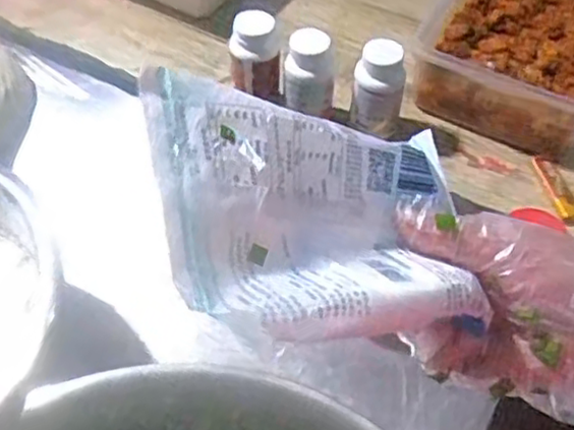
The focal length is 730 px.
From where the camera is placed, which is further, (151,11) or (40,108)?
(151,11)

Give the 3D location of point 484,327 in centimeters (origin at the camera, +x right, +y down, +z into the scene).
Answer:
(9.5, 5.4, 34.6)

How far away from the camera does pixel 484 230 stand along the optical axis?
343 millimetres

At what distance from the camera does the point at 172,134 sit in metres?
0.287

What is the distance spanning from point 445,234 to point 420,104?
1.519 feet

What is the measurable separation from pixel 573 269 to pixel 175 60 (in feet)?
2.007

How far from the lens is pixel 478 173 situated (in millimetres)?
733

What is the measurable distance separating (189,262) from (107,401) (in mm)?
235

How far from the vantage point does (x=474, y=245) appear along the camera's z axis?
1.129ft

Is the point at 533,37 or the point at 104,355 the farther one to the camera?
the point at 533,37

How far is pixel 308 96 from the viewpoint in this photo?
28.59 inches

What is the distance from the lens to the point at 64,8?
0.891 metres

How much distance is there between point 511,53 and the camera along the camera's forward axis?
0.786 m

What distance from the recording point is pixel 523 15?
0.826 meters

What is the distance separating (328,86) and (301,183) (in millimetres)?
407

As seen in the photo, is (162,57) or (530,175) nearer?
(530,175)

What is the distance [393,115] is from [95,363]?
1.182ft

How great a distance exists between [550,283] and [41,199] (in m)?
0.562

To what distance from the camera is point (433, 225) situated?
0.346 metres

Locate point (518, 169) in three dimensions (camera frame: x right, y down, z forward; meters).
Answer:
(0.238, -0.047, 0.742)

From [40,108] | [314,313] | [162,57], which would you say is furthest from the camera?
[162,57]

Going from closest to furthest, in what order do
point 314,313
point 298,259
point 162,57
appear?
point 314,313 → point 298,259 → point 162,57

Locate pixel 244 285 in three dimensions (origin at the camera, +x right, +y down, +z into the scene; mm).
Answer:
(-16, 27, 280)
